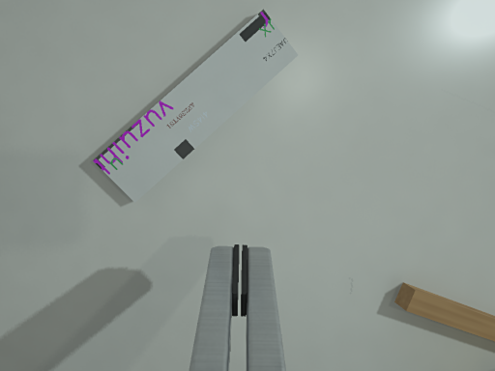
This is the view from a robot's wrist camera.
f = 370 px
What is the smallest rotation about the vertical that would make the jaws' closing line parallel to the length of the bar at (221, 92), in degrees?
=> roughly 43 degrees
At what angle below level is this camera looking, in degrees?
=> roughly 75 degrees
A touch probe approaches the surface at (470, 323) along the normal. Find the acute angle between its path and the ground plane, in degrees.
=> roughly 90 degrees
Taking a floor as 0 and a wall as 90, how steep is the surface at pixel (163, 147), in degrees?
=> roughly 0 degrees
